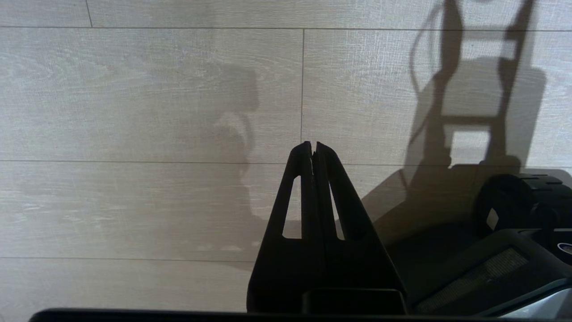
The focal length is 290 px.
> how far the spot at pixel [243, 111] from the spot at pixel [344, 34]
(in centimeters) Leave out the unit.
17.7
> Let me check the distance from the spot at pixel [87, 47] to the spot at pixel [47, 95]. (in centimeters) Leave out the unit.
10.5
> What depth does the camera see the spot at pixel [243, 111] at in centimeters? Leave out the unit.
43.4
